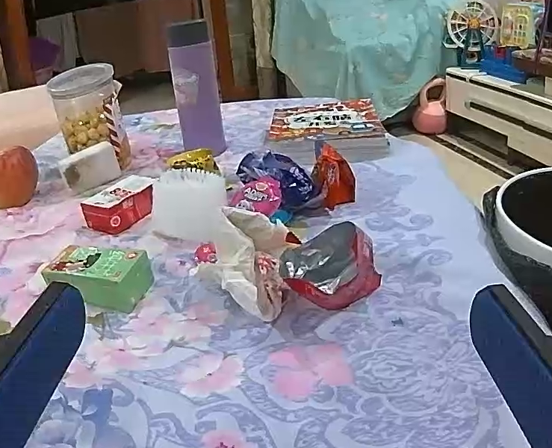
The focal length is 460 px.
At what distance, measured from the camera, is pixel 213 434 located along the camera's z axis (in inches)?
9.49

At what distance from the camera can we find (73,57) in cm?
359.2

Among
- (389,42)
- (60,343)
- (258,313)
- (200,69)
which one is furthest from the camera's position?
(389,42)

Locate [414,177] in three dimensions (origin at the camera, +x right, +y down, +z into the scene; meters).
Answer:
(0.161, -0.051, 0.514)

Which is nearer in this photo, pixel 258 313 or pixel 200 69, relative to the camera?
pixel 258 313

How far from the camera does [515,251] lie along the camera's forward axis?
32.6cm

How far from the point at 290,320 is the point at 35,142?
167.2 centimetres

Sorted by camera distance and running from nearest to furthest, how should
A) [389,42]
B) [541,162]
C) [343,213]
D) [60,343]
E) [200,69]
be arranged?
[60,343] < [343,213] < [200,69] < [541,162] < [389,42]

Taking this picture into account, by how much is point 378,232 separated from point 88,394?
277 millimetres

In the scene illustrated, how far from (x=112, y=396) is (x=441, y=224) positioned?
1.006 ft

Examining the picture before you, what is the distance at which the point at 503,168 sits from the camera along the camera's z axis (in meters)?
1.639

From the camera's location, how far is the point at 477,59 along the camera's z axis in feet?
6.152

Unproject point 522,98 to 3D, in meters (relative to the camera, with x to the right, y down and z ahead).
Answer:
(0.918, -0.434, 1.484)

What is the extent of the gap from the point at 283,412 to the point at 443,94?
80.31 inches

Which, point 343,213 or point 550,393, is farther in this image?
point 343,213

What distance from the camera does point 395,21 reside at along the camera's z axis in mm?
1983

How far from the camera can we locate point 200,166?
524 millimetres

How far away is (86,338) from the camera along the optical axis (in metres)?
0.322

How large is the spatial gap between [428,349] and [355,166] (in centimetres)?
32.4

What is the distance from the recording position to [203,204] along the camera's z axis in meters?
0.418

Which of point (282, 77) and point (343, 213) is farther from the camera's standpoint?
point (282, 77)

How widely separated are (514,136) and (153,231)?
5.178 feet

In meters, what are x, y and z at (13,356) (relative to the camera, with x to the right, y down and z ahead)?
(-0.051, 0.028, 0.078)
